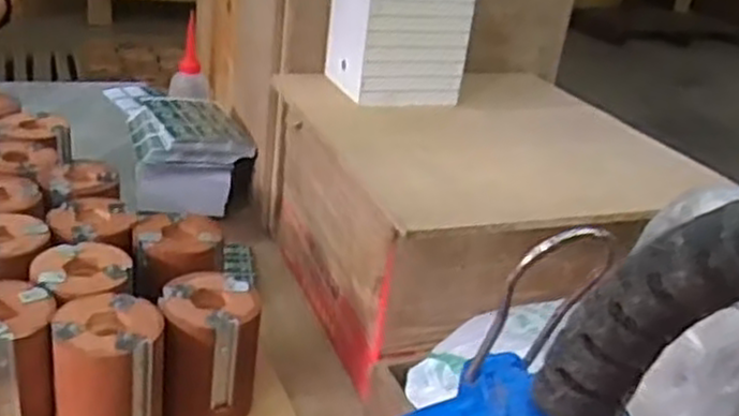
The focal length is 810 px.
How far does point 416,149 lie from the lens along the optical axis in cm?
67.5

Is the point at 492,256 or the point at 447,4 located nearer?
the point at 492,256

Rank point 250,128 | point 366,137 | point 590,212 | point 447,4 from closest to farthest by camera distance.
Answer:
1. point 590,212
2. point 366,137
3. point 447,4
4. point 250,128

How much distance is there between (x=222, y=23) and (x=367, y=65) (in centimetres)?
38.6

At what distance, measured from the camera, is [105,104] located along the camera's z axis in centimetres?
122.1

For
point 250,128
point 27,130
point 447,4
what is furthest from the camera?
point 250,128

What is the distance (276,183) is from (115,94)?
47.0 centimetres

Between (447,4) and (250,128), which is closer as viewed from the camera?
(447,4)

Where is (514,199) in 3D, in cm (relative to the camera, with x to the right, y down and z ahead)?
(10.9, -0.6, 62.0)

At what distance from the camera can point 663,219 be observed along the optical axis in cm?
53.9

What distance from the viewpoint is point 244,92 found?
3.266 ft

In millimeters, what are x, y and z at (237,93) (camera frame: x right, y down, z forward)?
(-170, -147, 1029)

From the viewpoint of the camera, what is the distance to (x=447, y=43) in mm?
779

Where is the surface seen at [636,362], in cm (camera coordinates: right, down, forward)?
(3.0, 1.7, 9.2)

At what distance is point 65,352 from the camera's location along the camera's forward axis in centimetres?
55.0

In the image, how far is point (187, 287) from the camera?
2.040 feet

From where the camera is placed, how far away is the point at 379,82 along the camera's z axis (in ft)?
2.516

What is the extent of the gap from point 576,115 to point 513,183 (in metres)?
0.218

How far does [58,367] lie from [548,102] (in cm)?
55.5

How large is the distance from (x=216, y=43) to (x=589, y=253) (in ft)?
2.157

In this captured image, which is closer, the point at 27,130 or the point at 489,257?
the point at 489,257

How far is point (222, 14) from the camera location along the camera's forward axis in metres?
1.067

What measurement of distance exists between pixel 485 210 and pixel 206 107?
51.9cm
